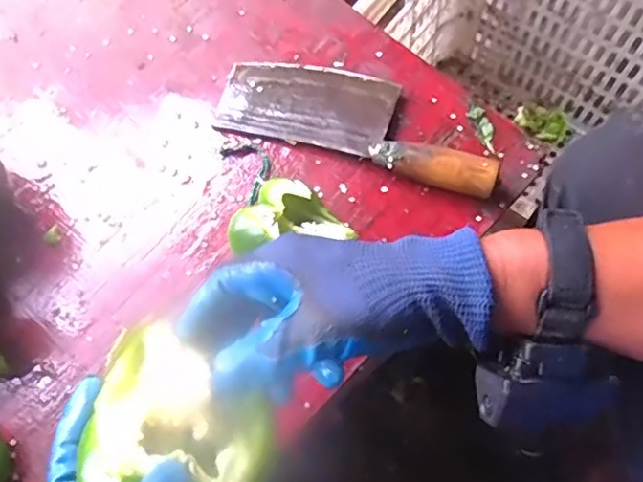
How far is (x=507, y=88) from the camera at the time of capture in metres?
0.90

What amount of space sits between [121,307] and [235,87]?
8.51 inches

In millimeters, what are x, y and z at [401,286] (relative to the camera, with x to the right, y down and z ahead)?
(41, 23, 297)

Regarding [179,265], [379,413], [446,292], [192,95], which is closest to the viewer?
[446,292]

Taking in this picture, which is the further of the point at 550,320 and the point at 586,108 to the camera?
the point at 586,108

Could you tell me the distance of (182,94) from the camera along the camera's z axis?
0.53m

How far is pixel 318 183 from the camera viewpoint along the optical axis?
1.622 feet

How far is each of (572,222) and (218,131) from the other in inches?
12.45

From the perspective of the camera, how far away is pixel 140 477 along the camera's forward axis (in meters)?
0.26

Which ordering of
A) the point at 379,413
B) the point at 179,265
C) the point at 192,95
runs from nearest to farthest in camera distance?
the point at 179,265 → the point at 192,95 → the point at 379,413

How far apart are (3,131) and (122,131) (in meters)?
0.11

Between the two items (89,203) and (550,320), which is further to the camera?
(89,203)

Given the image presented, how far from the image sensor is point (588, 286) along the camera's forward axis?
11.60 inches

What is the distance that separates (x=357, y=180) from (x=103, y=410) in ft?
0.93

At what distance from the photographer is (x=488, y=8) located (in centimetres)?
82.5

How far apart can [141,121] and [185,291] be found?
162mm

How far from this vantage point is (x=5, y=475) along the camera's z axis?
1.330 ft

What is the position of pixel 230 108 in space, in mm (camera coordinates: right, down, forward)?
(-81, -116, 522)

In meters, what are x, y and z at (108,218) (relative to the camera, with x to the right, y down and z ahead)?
(-0.177, -0.018, 0.491)

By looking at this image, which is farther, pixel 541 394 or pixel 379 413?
pixel 379 413

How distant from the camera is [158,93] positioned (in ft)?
1.74

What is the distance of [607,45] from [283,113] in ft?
1.52

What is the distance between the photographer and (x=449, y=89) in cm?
51.6
